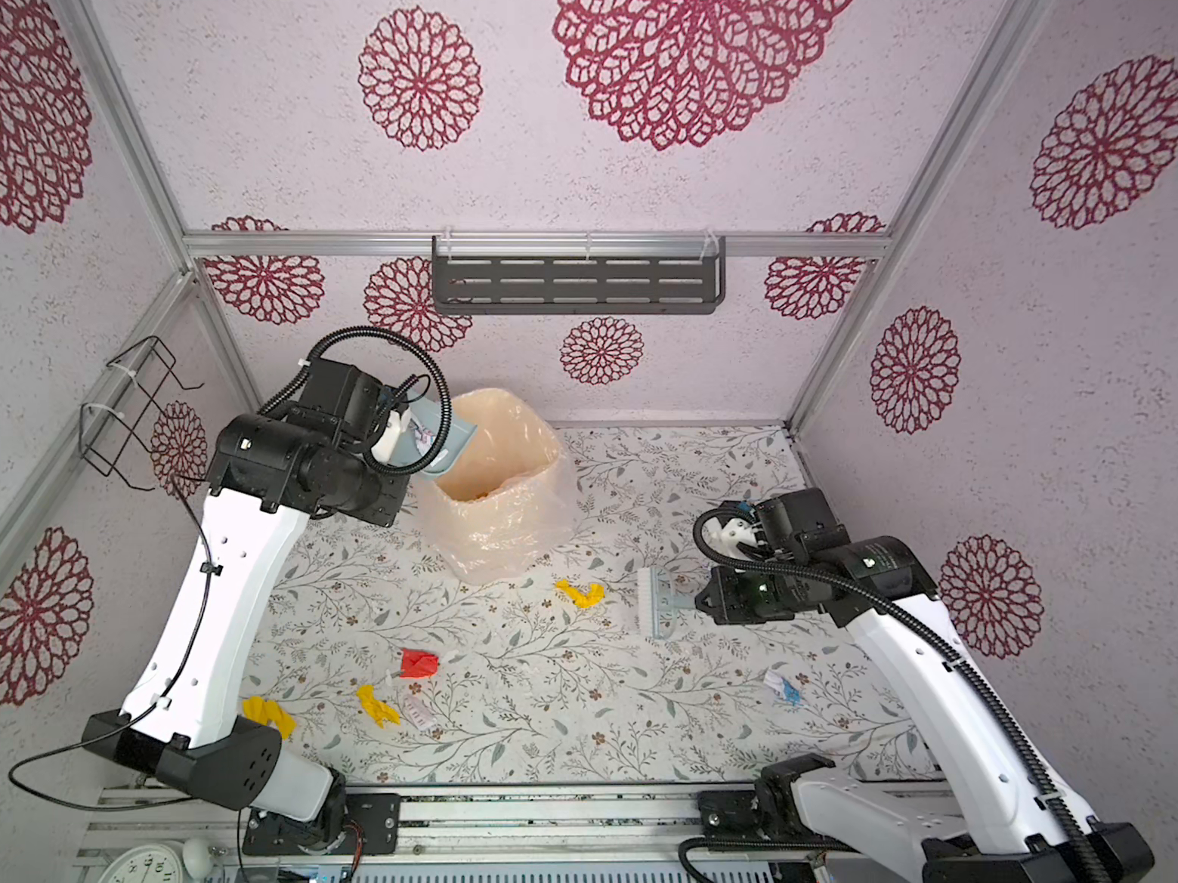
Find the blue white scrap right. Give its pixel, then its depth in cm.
(778, 683), 87.3 cm
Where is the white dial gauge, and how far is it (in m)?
(153, 862), 0.694 m
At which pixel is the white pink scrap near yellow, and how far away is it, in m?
(418, 710), 0.852 m
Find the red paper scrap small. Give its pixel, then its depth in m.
(412, 663), 0.891 m
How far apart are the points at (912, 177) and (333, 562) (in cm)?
114.2
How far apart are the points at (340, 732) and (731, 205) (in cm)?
102.7
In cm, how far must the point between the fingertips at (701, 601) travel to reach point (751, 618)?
10.4
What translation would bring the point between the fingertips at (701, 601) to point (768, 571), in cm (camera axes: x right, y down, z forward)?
2.8, -6.2, -13.1
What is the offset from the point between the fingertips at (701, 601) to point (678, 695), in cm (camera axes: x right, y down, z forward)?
0.8, 17.4, 12.7
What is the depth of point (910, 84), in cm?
78.7
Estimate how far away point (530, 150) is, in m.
0.850
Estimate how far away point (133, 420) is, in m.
0.784
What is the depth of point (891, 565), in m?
0.491
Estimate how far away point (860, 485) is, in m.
1.088
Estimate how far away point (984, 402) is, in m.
0.802
